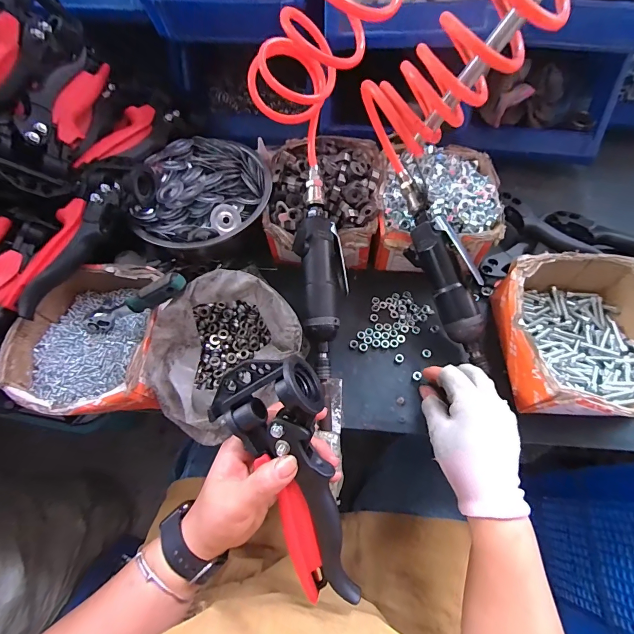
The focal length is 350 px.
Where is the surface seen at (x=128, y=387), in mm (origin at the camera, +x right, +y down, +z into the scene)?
(-178, 67, 332)

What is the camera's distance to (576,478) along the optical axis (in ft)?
1.97

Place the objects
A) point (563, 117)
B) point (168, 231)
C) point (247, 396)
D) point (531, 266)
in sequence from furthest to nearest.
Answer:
1. point (563, 117)
2. point (168, 231)
3. point (531, 266)
4. point (247, 396)

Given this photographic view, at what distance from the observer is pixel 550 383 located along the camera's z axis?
317 mm

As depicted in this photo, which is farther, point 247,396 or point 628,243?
point 628,243

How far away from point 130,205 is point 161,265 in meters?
0.10

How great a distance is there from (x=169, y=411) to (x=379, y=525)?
0.31 m

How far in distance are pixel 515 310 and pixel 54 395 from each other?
48.6 cm

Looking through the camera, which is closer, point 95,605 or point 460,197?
point 95,605

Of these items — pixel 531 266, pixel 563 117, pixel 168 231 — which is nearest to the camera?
pixel 531 266

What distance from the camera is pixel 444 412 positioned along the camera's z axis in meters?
0.34

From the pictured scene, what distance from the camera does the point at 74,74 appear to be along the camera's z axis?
0.43m

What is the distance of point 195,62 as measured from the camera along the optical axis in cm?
52.7

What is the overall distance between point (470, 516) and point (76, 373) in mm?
408

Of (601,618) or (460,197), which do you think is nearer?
(460,197)

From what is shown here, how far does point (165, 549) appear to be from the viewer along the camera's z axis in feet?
0.94

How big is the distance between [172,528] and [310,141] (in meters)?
0.42

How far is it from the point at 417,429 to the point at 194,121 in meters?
0.51

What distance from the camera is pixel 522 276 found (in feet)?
1.22

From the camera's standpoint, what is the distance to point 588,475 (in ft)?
1.87

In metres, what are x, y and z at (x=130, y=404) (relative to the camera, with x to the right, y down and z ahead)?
(-0.183, 0.086, 0.344)

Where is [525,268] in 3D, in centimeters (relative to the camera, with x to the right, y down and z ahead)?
(22.5, -5.2, 37.1)

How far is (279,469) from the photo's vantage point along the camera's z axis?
0.26 m
